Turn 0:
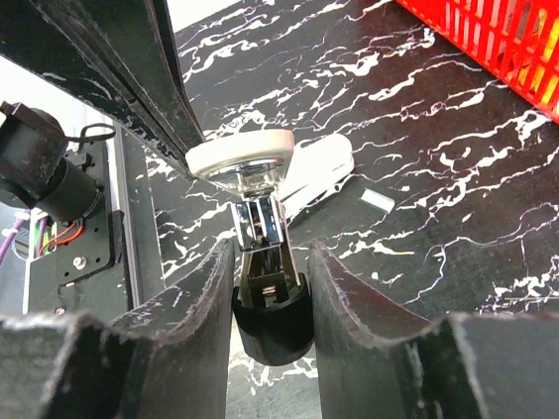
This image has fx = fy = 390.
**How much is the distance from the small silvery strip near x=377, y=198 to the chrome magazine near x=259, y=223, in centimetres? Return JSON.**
{"value_cm": 25.9}

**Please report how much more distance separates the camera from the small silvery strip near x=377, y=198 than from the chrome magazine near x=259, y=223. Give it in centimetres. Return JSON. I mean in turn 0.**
{"value_cm": 23.9}

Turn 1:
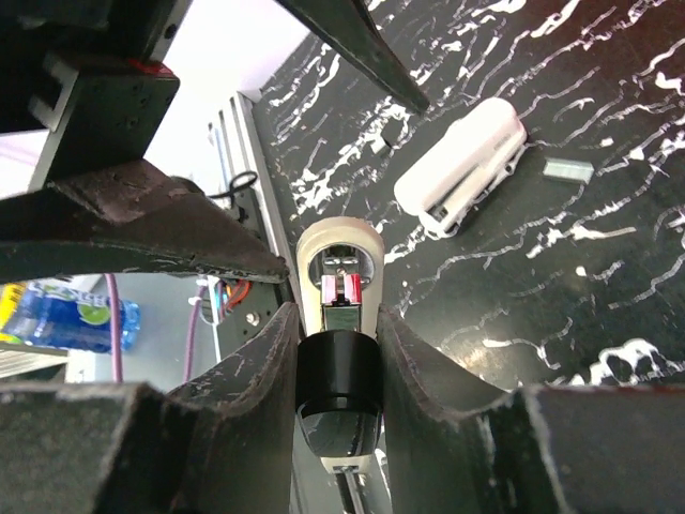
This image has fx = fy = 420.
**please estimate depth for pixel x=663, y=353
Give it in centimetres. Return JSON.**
{"value_cm": 22.8}

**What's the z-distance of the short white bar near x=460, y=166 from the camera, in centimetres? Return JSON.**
{"value_cm": 30.1}

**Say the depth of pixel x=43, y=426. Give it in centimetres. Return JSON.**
{"value_cm": 3.1}

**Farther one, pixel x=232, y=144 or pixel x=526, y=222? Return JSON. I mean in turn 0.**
{"value": "pixel x=526, y=222"}

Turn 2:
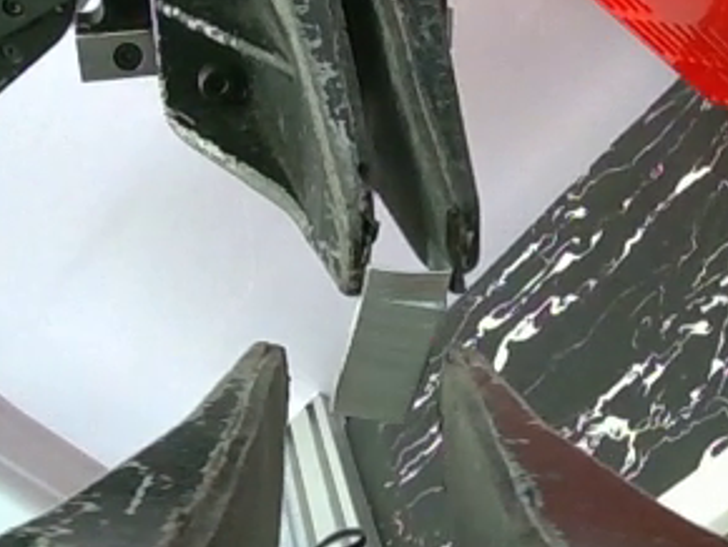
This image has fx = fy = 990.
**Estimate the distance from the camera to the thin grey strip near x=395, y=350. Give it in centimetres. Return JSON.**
{"value_cm": 13.8}

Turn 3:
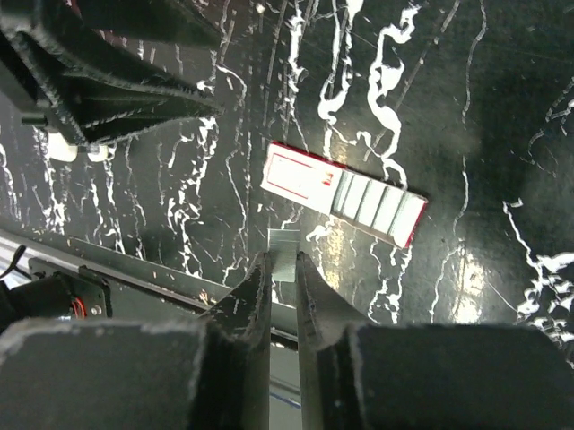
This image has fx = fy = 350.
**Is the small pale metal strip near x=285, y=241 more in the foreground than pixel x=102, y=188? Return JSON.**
{"value": true}

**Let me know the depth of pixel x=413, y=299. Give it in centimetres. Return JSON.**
{"value_cm": 27.0}

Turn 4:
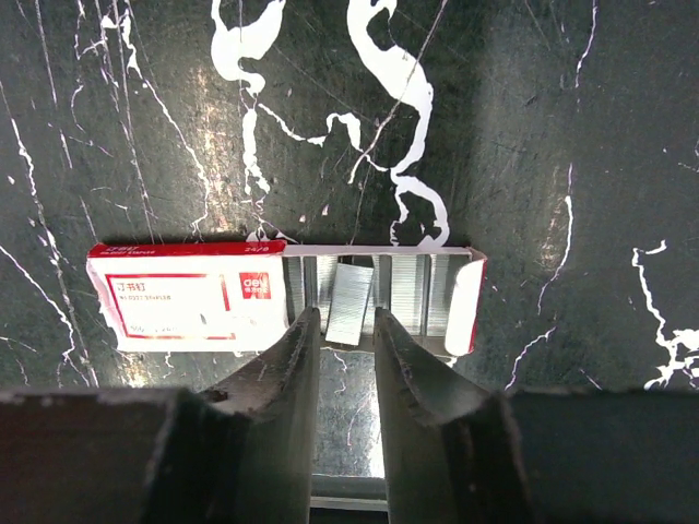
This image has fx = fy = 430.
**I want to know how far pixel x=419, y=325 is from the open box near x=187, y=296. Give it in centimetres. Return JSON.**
{"value_cm": 8.4}

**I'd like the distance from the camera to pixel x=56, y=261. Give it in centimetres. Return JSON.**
{"value_cm": 15.7}

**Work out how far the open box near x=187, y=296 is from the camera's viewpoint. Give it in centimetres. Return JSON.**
{"value_cm": 14.7}

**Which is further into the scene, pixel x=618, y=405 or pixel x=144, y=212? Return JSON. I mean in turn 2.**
{"value": "pixel x=144, y=212"}

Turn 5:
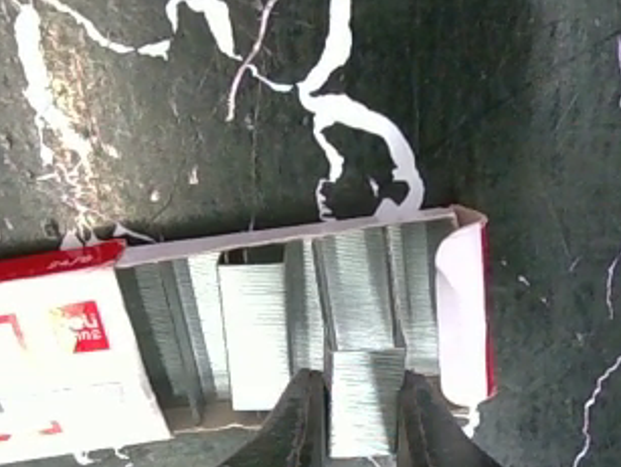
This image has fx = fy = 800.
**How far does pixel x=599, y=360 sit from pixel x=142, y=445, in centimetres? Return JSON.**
{"value_cm": 9.9}

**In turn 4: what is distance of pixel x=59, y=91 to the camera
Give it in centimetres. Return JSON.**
{"value_cm": 13.0}

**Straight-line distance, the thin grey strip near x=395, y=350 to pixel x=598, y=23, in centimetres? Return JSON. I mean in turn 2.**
{"value_cm": 68.9}

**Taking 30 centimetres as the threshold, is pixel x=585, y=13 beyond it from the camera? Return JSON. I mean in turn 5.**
{"value": false}

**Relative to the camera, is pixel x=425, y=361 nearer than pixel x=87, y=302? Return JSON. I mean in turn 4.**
{"value": true}

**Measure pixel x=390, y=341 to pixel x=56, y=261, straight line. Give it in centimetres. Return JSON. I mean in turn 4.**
{"value_cm": 13.0}

